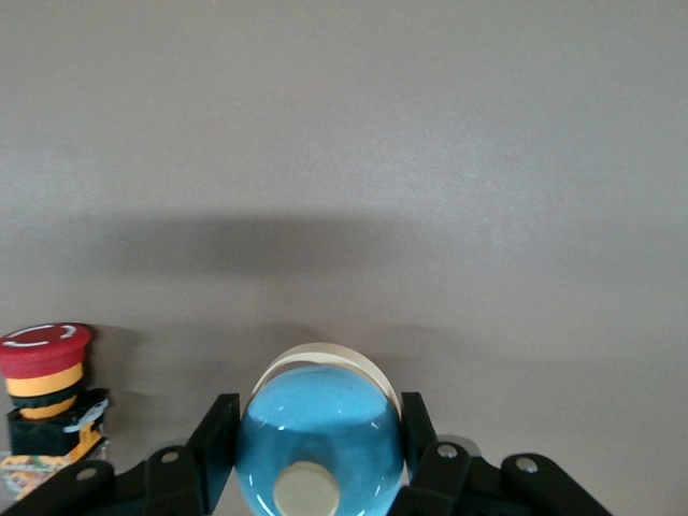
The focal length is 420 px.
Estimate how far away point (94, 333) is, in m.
0.214
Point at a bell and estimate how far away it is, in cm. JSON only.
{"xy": [318, 439], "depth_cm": 12.6}
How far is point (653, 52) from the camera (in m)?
0.194
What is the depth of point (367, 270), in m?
0.208
